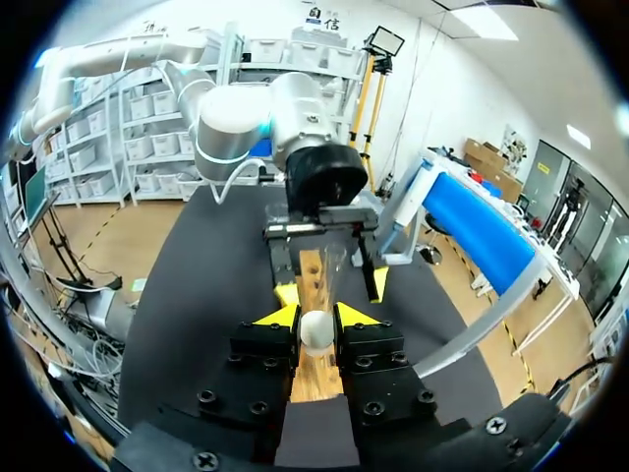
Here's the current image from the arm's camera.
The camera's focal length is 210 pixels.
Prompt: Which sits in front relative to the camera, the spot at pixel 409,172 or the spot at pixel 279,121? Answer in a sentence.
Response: The spot at pixel 279,121 is closest.

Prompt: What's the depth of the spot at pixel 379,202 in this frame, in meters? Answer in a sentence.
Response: That's 0.679 metres.

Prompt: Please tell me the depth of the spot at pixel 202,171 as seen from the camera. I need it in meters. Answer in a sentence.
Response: The spot at pixel 202,171 sits about 0.312 metres away.

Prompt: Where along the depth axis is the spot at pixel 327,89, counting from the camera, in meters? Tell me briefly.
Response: Maybe 1.381 metres.

